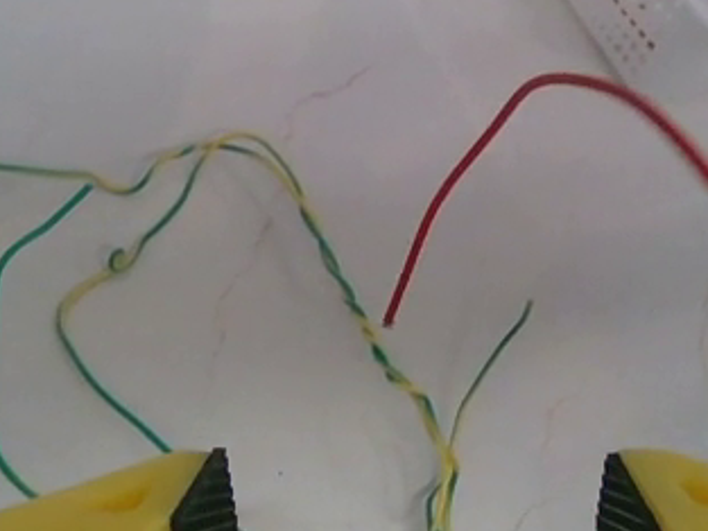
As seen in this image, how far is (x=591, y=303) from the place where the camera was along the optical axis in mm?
483

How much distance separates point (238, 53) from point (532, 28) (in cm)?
21.8

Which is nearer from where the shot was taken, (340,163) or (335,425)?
(335,425)

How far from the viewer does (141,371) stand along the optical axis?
378 mm

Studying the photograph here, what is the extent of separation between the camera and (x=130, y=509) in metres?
0.081

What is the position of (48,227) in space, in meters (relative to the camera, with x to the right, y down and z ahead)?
(-0.133, -0.017, 0.395)

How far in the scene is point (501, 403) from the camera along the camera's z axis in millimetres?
431

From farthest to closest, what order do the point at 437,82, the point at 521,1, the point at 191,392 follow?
the point at 521,1 > the point at 437,82 > the point at 191,392

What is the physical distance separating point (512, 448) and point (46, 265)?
0.223m

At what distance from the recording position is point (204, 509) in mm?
90

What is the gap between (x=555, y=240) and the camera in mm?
497

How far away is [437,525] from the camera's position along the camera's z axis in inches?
15.17

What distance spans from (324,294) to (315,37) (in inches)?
6.75

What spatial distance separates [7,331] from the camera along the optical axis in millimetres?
367

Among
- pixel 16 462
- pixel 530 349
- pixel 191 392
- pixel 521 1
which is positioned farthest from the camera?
pixel 521 1

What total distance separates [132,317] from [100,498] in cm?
31.2

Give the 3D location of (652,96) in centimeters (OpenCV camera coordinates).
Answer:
(20.2, -11.4, 58.4)

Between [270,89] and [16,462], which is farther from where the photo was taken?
[270,89]

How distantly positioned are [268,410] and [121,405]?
60 mm

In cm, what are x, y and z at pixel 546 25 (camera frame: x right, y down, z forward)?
(13.4, -16.6, 59.8)

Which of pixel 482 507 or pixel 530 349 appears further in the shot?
pixel 530 349

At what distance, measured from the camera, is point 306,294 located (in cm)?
42.3

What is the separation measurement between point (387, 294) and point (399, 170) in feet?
0.261
